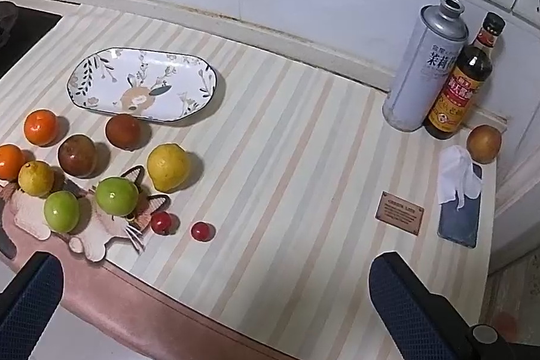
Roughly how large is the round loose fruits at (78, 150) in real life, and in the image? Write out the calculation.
Physical size ≈ 6.5 cm
Edges: (78, 134), (78, 177)
Size in pixels = 177 - 134 = 43 px
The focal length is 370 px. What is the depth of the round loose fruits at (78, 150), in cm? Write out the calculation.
Distance = focal length × physical size / size in pixels = 370 × 6.5 / 43 = 55.9 cm
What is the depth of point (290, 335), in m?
0.415
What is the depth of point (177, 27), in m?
0.746
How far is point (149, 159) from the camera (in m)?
0.516
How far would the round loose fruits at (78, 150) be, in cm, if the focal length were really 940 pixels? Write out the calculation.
Distance = focal length × physical size / size in pixels = 940 × 6.5 / 43 = 142.1 cm
